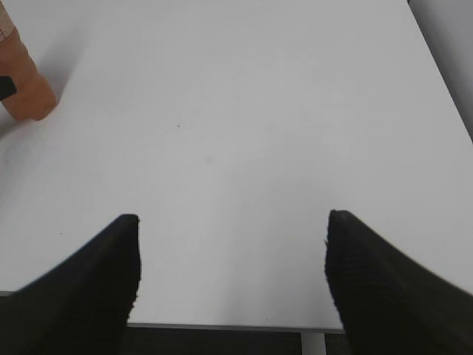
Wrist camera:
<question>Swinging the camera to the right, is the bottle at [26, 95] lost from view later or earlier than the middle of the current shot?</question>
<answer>Earlier.</answer>
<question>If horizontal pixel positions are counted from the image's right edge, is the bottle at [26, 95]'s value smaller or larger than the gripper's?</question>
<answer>Larger.</answer>
